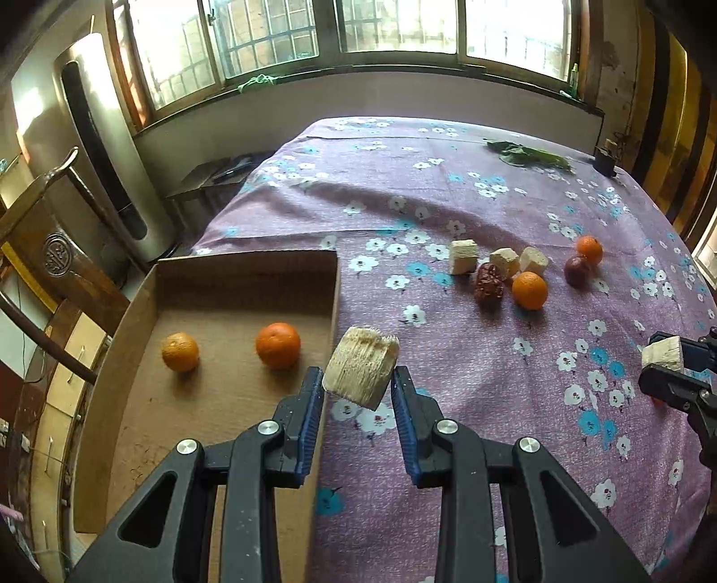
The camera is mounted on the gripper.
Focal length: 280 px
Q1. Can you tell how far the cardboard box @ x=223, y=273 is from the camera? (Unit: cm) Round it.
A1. ~24 centimetres

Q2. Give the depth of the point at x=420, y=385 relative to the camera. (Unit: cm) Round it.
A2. ~19 centimetres

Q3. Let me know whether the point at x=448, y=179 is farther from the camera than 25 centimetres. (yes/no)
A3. Yes

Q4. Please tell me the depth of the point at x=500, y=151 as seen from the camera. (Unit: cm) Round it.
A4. ~43 centimetres

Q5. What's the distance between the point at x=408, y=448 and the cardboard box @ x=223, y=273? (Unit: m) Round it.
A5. ~0.23 metres

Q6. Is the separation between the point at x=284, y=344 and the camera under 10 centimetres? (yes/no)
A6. No

